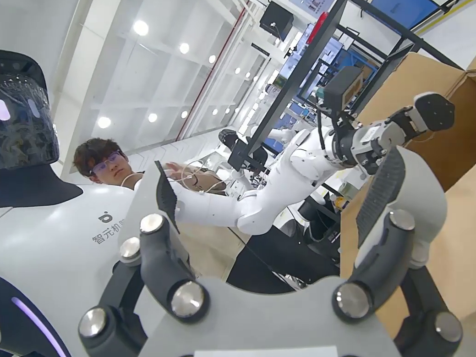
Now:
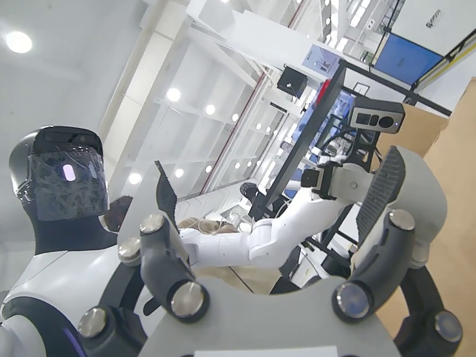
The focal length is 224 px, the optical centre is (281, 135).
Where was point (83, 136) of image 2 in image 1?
[17, 62]
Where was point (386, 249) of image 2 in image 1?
on the gripper
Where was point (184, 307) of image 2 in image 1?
on the gripper
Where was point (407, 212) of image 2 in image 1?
on the gripper
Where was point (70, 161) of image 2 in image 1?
[2, 95]
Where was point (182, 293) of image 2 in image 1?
on the gripper
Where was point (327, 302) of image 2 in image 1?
on the gripper
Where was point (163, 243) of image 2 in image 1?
on the gripper
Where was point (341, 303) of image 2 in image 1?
on the gripper
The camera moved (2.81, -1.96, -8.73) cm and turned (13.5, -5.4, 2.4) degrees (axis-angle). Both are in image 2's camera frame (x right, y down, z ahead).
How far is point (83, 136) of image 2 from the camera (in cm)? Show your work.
Match in image 1: (17, 62)
Lens distortion: too large to triangulate
Estimated depth ≈ 47.9 cm
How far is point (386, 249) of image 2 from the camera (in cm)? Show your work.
Match in image 1: it moves with the camera, so can't triangulate
Estimated depth ≈ 6.8 cm
